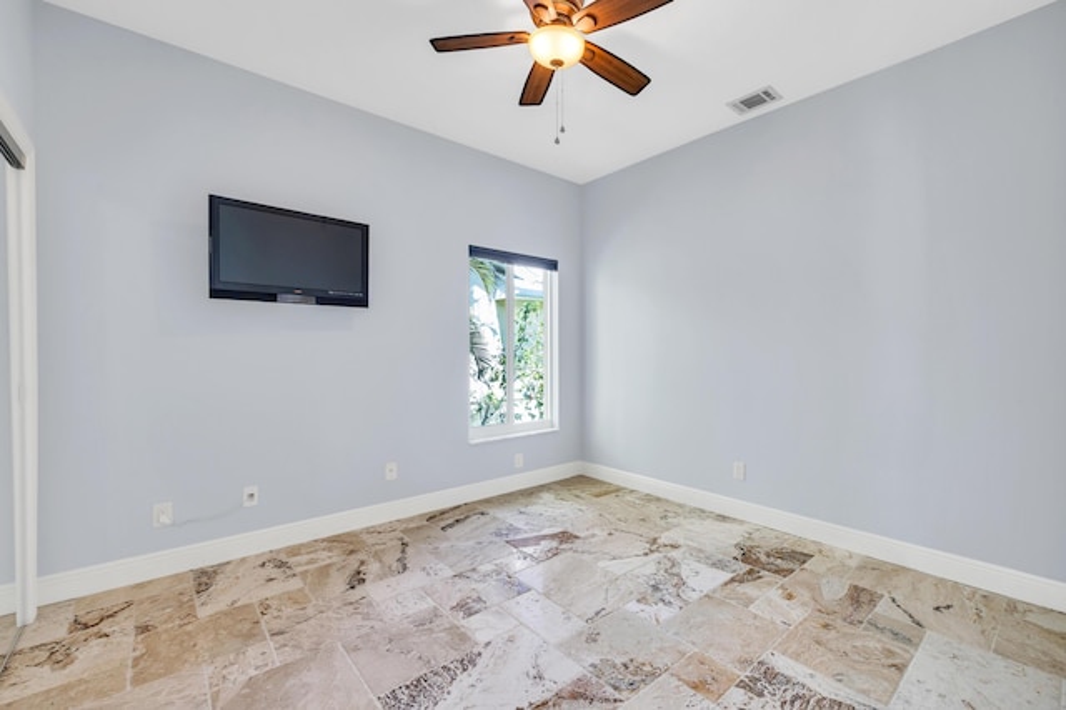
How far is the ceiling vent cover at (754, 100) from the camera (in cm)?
310.9
